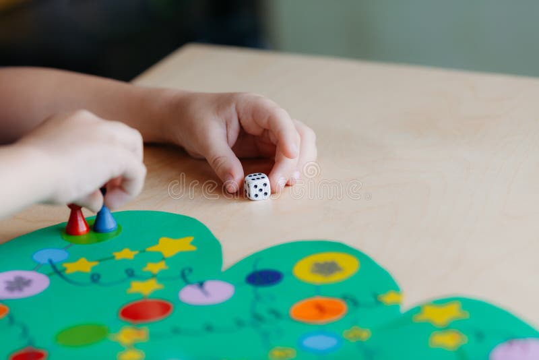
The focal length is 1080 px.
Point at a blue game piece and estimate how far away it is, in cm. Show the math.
Position in the image: (104, 220)
Endpoints: (103, 188), (105, 232)
Span in the image = sqrt((105 - 103)^2 + (232 - 188)^2) = 44 px
True span ≈ 2.3 cm
Depth = focal length * true span / span in the image = 1080 * 2.3 / 44 = 56.5 cm
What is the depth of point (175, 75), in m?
0.780
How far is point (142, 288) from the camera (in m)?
0.521
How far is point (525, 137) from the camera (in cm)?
64.4
